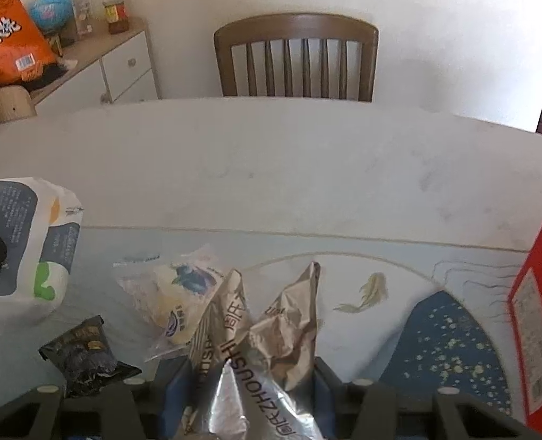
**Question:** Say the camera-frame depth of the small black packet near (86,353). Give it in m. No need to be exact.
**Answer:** 0.22 m, roughly.

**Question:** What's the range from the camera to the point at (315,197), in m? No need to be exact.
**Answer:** Close to 0.39 m.

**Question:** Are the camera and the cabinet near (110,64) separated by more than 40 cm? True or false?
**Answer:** True

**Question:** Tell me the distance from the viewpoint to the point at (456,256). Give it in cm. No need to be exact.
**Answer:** Estimated at 32 cm.

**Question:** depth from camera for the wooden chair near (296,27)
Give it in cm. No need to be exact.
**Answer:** The camera is 102 cm from the wooden chair near (296,27).

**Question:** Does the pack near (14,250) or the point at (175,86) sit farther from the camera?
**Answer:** Probably the point at (175,86).

